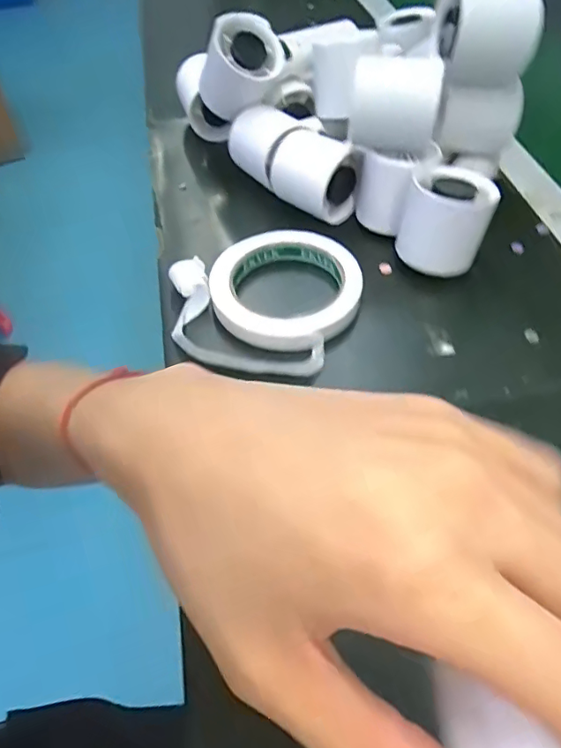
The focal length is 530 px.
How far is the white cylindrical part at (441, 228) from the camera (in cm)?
38.0
